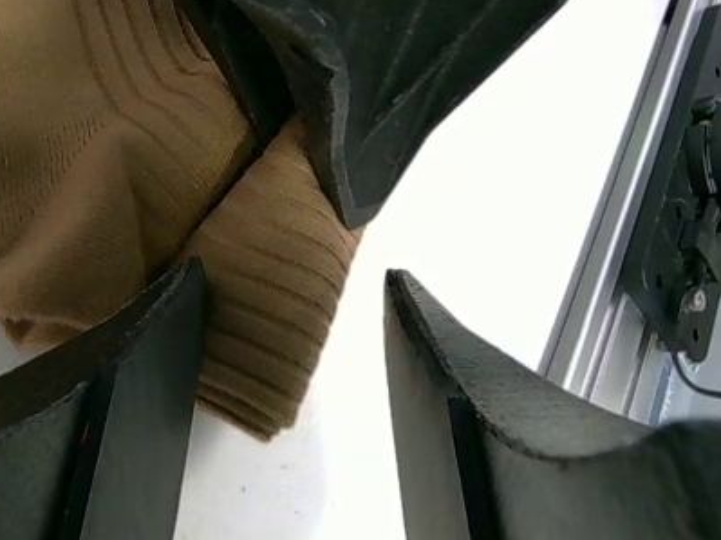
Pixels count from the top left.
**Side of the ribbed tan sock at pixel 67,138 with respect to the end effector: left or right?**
left

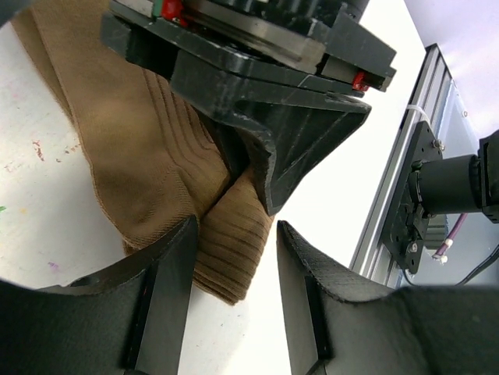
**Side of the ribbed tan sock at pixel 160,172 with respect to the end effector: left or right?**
left

